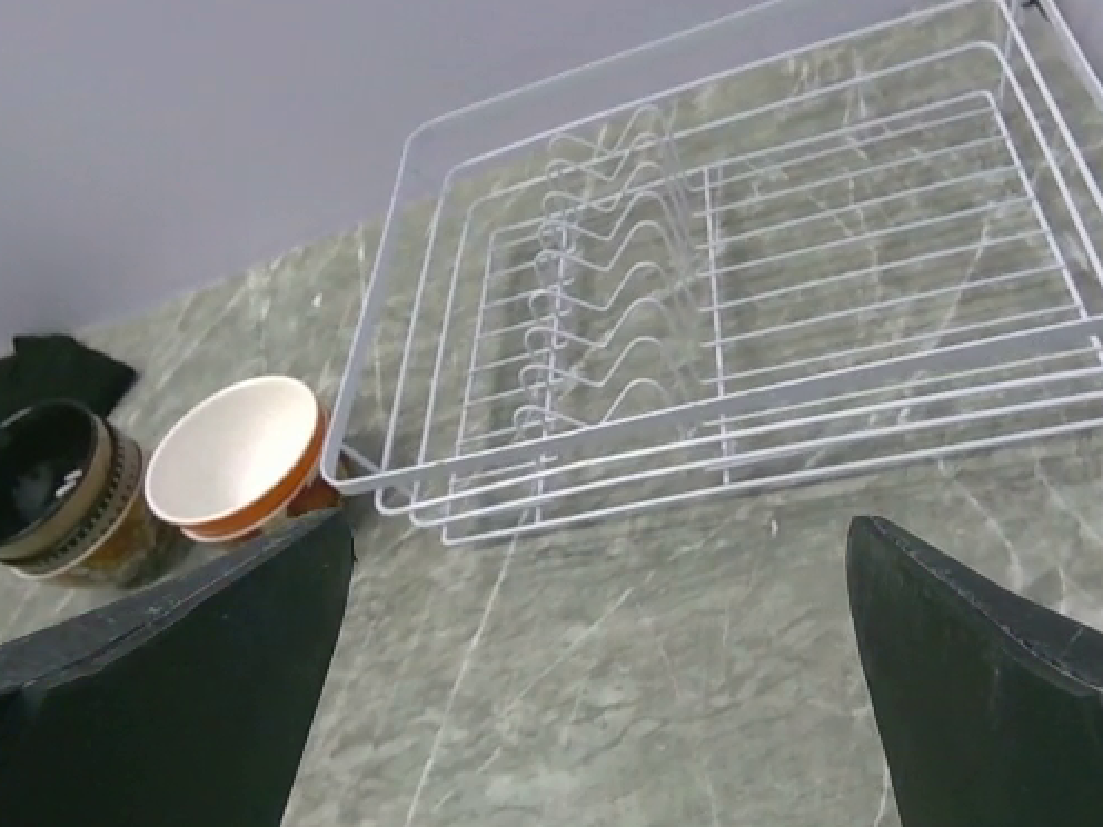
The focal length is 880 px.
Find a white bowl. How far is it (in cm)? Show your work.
Position in the image: (243, 436)
Opposite edges: (163, 518), (300, 381)
Apparent span = sqrt((300 - 163)^2 + (518 - 381)^2) = 194 px
Physical span ≈ 12.0 cm
Depth = focal length * physical span / apparent span = 880 * 12.0 / 194 = 54.4 cm
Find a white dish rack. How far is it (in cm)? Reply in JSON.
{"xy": [837, 252], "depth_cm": 56.0}
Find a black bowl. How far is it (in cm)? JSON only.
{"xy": [7, 485], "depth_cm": 59.8}
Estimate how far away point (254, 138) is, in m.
0.733
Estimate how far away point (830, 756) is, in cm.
38.7
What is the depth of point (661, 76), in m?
0.717
